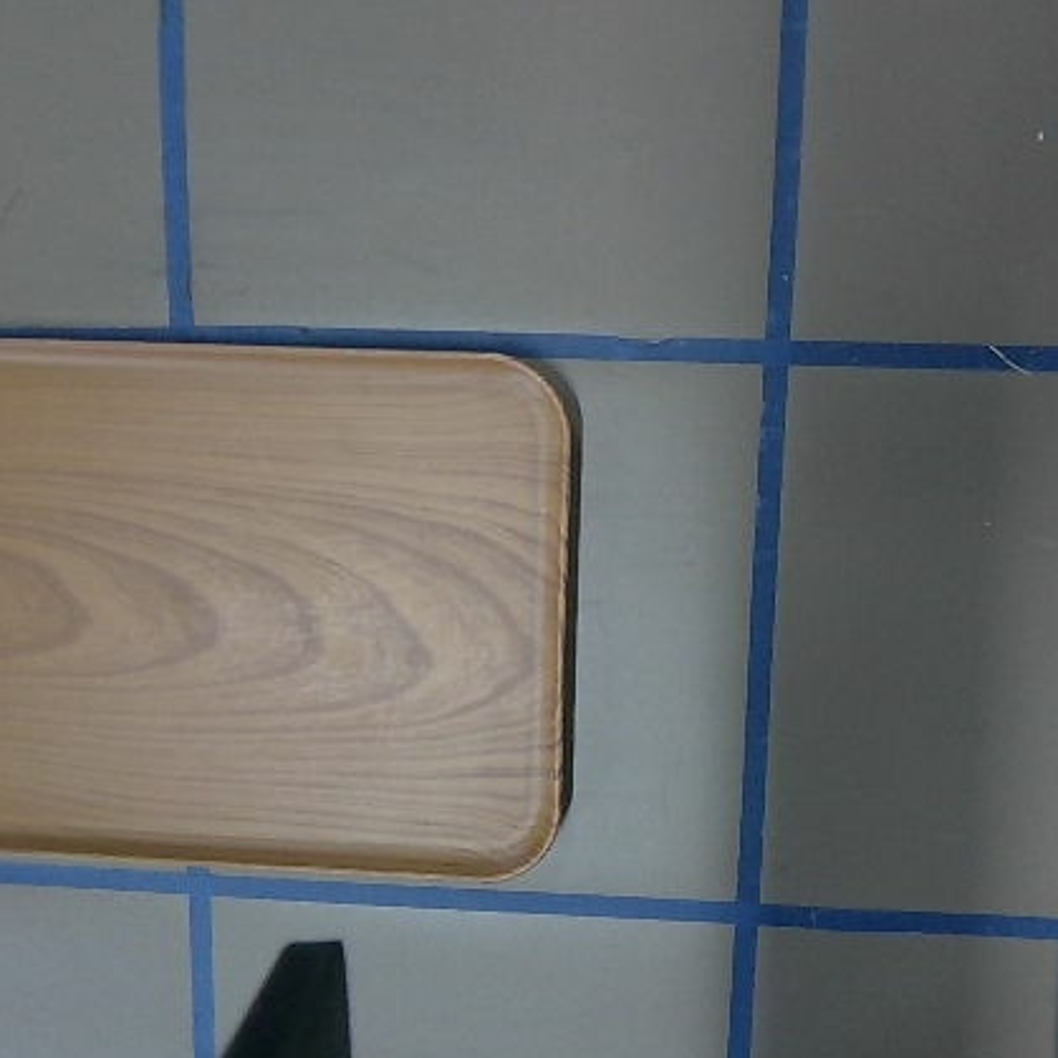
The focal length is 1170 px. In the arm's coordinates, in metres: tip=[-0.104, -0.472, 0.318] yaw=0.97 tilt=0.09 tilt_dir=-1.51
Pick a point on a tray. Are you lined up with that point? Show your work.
Tray: at (208, 604)
Going straight down, the gripper lands at: (689, 562)
Error right in the image: about -0.203 m
Error up in the image: about -0.019 m
Image right, in the arm's axes = (cos(yaw), sin(yaw)) = (cos(0.97), sin(0.97)) = (0.565, 0.825)
Image up, in the arm's axes = (-sin(yaw), cos(yaw)) = (-0.825, 0.565)
Move = error right * image right + error up * image up = -0.203 * (0.565, 0.825) + (-0.019) * (-0.825, 0.565) = (-0.099, -0.178) m
Target = tip + move = (-0.104, -0.472) + (-0.099, -0.178) = (-0.203, -0.650) m
Distance to move = sqrt((-0.099)^2 + (-0.178)^2) = 0.204 m
Lined up (within 0.02 m)? 0.204 >= 0.02, so no
